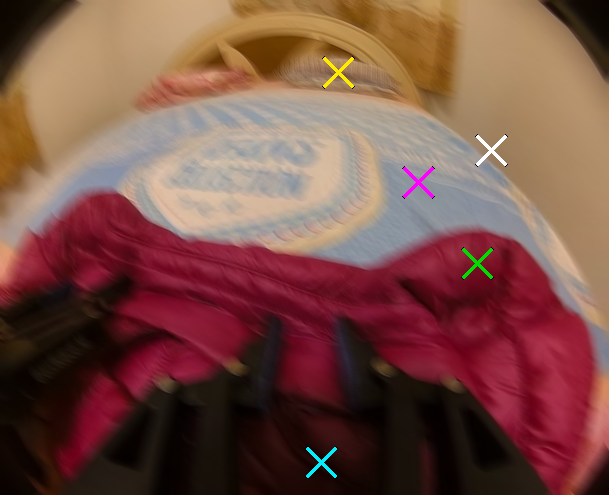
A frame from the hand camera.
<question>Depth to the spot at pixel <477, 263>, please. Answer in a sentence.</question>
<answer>The camera is separated from the spot at pixel <477, 263> by 4.0 inches.</answer>
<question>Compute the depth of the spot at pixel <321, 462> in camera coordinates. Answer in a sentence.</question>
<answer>The camera sees the spot at pixel <321, 462> at a depth of 2.8 inches.</answer>
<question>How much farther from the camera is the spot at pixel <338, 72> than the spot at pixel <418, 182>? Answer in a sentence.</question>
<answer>The difference in camera distance, the spot at pixel <338, 72> minus the spot at pixel <418, 182>, is 24.2 inches.</answer>
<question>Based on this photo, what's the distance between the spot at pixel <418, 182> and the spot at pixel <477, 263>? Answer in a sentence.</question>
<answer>Measured point to point, the spot at pixel <418, 182> and the spot at pixel <477, 263> are 7.1 inches apart.</answer>
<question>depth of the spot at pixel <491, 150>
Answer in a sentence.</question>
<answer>The spot at pixel <491, 150> has a depth from the camera of 46.0 inches.</answer>
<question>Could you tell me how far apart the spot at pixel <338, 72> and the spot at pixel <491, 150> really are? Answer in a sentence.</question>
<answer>A straight line from the spot at pixel <338, 72> to the spot at pixel <491, 150> would be 48.8 inches long.</answer>
